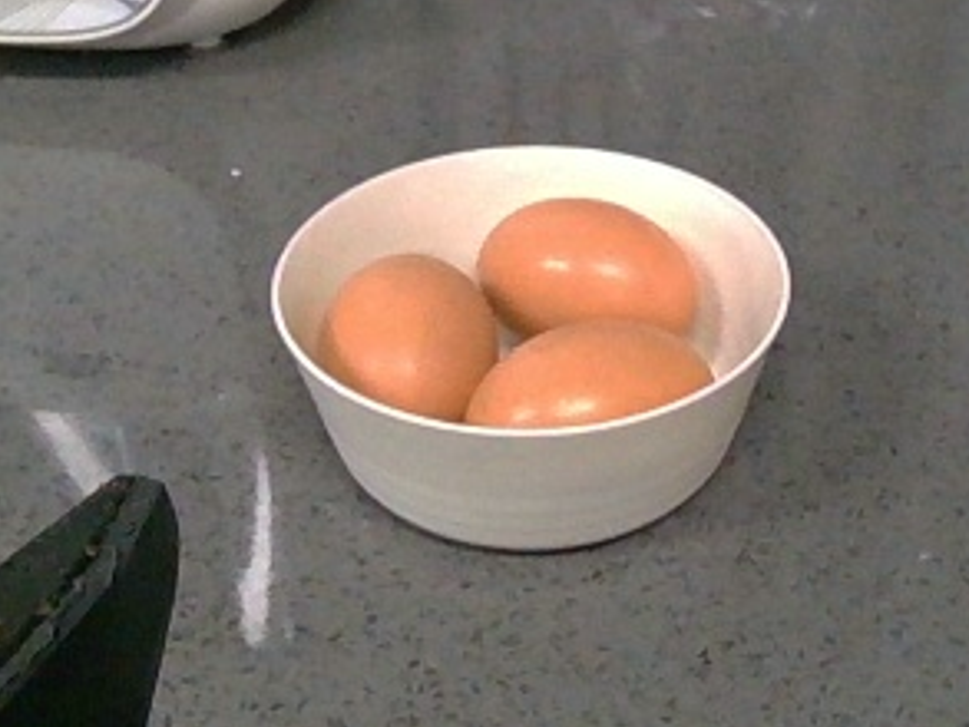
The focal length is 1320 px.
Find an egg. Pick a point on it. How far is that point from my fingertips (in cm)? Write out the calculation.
Where the fingertips would meet: at (682, 513), depth ≈ 10.0 cm
Egg: at (593, 262), depth ≈ 32.2 cm
Ahead = object depth − fingertip depth = 32.2 − 10.0 = 22.2 cm
Right of the fingertips ≈ -0.4 cm
Down from the fingertips ≈ -1.1 cm
Total distance = √(ahead² + right² + down²) = √(22.2² + (-0.4)² + (-1.1)²) = 22.2 cm
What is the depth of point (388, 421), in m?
0.263
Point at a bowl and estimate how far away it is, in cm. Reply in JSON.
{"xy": [534, 437], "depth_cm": 25.5}
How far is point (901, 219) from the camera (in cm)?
41.5
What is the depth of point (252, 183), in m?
0.433
